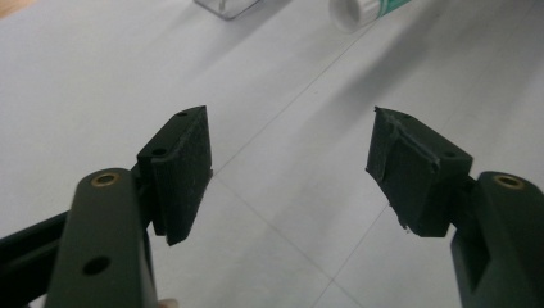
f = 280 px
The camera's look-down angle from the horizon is 62°.
